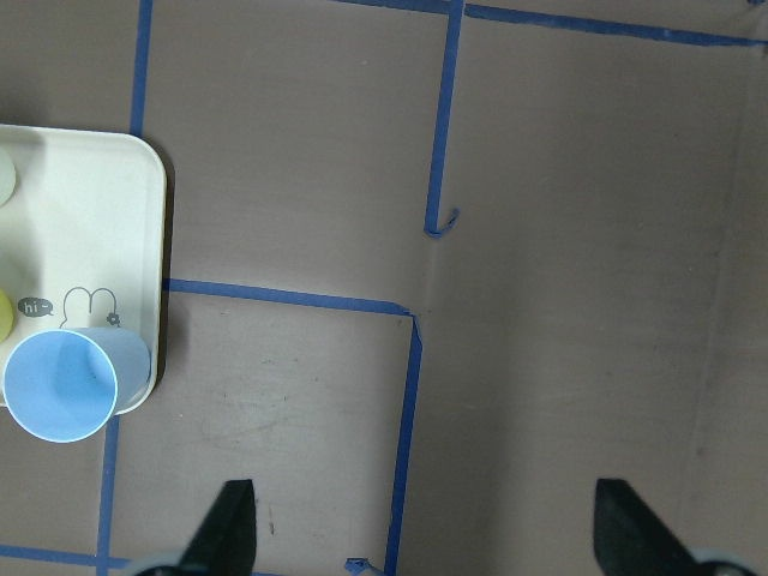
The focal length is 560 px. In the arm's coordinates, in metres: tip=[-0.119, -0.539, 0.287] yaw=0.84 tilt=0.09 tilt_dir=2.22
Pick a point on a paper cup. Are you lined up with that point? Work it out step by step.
Paper cup: at (73, 377)
Going straight down, the gripper lands at: (399, 352)
Gap right in the image ≈ -0.253 m
Gap up in the image ≈ -0.011 m
Image right, in the arm's axes = (cos(yaw), sin(yaw)) = (cos(0.84), sin(0.84)) = (0.667, 0.745)
Image up, in the arm's axes = (-sin(yaw), cos(yaw)) = (-0.745, 0.667)
Move = gap right × image right + gap up × image up = -0.253 × (0.667, 0.745) + (-0.011) × (-0.745, 0.667) = (-0.161, -0.196) m
Goal = tip + move = (-0.119, -0.539) + (-0.161, -0.196) = (-0.280, -0.735) m
Distance to move = √((-0.161)² + (-0.196)²) = 0.254 m
Lined up (within 0.02 m)? 0.254 ≥ 0.02, so no
